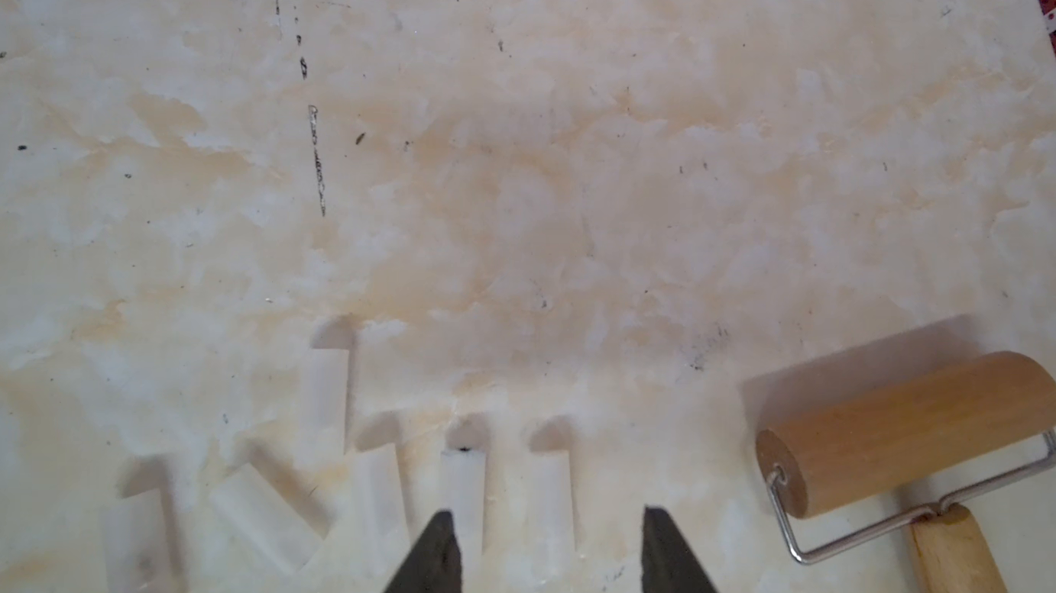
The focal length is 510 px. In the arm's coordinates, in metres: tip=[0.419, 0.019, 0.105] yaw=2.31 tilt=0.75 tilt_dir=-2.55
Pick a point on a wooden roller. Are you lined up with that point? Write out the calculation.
Wooden roller: at (907, 432)
Going straight down, the gripper lands at: (516, 484)
Offset right in the picture ≈ 0.130 m
Offset up in the picture ≈ 0.018 m
Picture right, in the arm's axes = (cos(yaw), sin(yaw)) = (cos(2.31), sin(2.31)) = (-0.674, 0.739)
Picture up, in the arm's axes = (-sin(yaw), cos(yaw)) = (-0.739, -0.674)
Move = offset right · picture right + offset up · picture up = 0.130 · (-0.674, 0.739) + 0.018 · (-0.739, -0.674) = (-0.101, 0.084) m
New position = tip + move = (0.419, 0.019) + (-0.101, 0.084) = (0.318, 0.103) m
Distance to move = √((-0.101)² + 0.084²) = 0.131 m
Lined up (within 0.02 m)? 0.131 ≥ 0.02, so no
